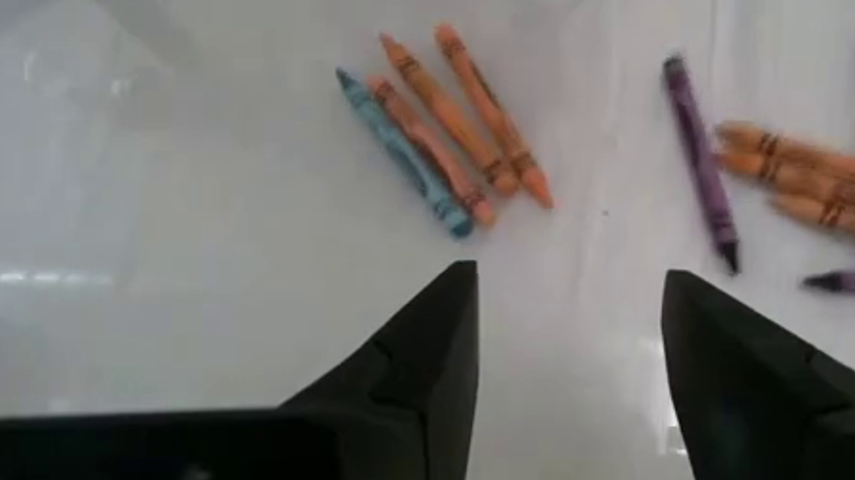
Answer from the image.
lateral correction for the orange crayon at (498,121): left
fingertip-to-purple crayon at (702,163) distance: 145 millimetres
range to the teal crayon at (452,215) from gripper tips: 133 millimetres
forward reach from the gripper tips to the orange crayon at (498,121): 146 millimetres
